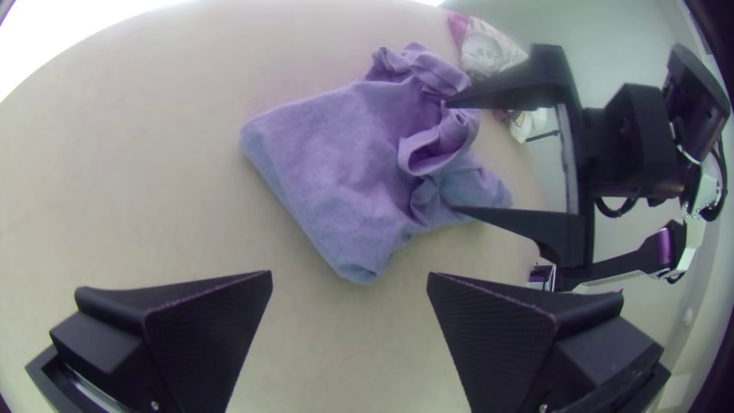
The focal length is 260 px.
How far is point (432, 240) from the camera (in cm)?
30.5
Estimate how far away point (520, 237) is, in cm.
47.2
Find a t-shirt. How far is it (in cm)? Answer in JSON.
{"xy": [329, 168], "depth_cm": 19.6}
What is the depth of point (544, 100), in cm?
13.6
